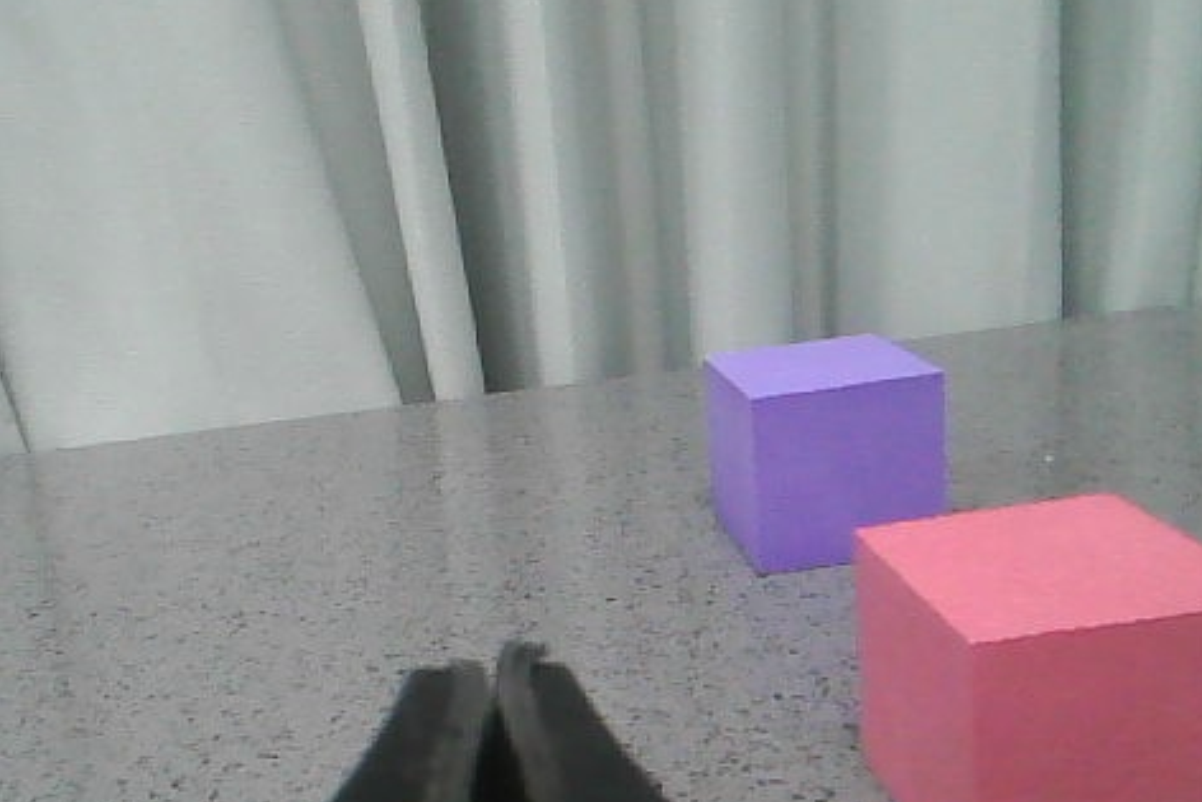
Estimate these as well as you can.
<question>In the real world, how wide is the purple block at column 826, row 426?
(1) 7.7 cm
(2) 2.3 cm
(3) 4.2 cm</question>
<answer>(1)</answer>
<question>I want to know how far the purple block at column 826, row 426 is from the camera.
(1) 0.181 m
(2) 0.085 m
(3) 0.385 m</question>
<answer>(3)</answer>
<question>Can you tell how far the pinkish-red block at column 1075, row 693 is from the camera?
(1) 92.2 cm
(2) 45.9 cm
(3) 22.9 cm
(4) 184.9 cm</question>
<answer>(3)</answer>
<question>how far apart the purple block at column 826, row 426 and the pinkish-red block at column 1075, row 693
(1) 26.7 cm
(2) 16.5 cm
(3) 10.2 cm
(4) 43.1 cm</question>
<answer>(2)</answer>
